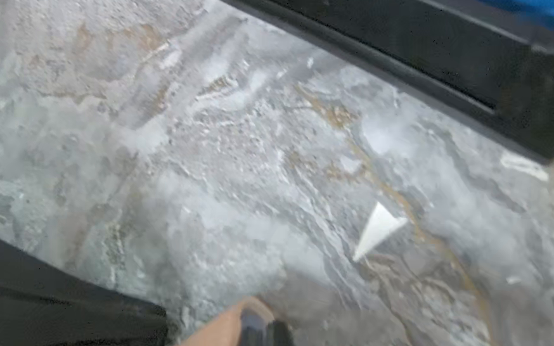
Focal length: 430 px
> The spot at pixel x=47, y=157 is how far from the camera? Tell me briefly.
20.1 centimetres from the camera.
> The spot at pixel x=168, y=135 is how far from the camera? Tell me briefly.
17.7 centimetres from the camera.
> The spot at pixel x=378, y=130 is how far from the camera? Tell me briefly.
14.5 centimetres from the camera.
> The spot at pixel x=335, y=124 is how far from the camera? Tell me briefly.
15.1 centimetres from the camera.
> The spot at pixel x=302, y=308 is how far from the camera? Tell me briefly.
14.5 centimetres from the camera.
